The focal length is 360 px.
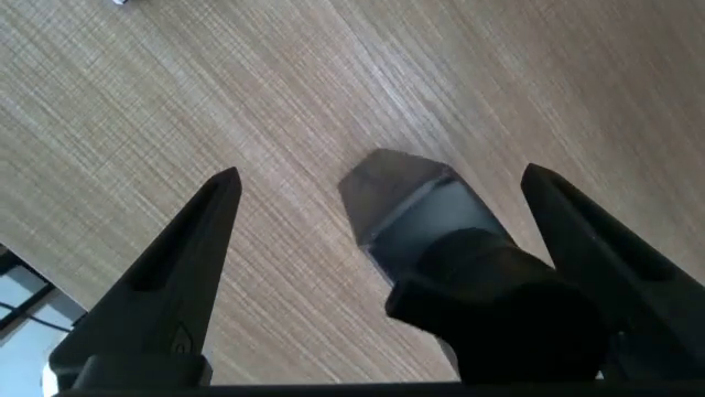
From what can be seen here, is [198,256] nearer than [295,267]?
Yes

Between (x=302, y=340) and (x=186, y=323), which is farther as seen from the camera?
(x=302, y=340)

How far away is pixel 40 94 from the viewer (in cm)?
17.7

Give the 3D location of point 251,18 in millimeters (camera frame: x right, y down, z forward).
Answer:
(-50, -90, 181)

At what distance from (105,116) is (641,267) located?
0.728 ft

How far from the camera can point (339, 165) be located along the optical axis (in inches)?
7.80

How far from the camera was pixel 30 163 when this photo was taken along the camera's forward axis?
7.13 inches

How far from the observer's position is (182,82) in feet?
0.60

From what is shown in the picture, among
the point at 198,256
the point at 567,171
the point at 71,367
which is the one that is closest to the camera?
the point at 71,367

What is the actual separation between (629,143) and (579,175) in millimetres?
35

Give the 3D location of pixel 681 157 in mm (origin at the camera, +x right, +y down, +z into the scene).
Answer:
(201, -24, 218)

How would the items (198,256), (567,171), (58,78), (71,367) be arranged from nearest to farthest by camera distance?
1. (71,367)
2. (198,256)
3. (58,78)
4. (567,171)

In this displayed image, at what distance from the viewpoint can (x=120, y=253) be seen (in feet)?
0.63

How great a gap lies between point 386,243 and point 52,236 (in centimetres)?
18.7

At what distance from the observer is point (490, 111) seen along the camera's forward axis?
20.2 cm

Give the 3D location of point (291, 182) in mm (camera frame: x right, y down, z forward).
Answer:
(-32, -8, 197)

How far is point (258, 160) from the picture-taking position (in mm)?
193

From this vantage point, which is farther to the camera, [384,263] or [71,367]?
[384,263]

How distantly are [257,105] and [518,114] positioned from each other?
0.14 m

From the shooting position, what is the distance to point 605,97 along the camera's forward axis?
20.7 centimetres

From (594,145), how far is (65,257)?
0.30 meters

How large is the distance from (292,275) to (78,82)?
146 mm

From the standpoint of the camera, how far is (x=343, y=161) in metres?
0.20
